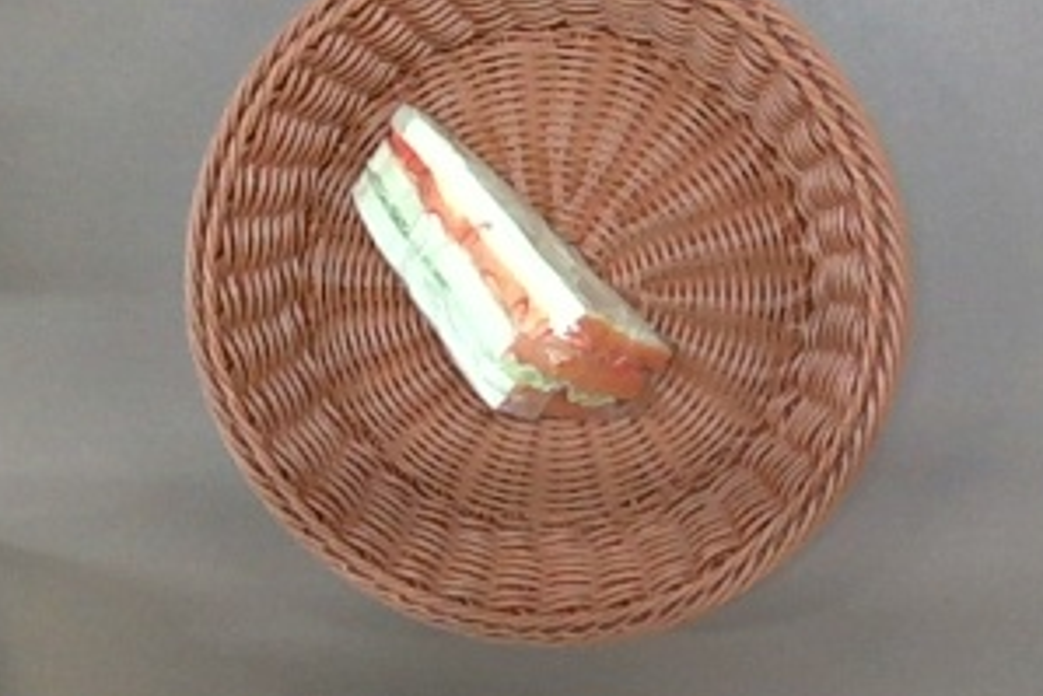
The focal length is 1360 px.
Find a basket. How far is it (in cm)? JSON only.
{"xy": [628, 78], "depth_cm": 56.8}
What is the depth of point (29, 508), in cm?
63.0
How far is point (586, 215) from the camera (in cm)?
57.9
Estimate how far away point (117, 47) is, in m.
0.585
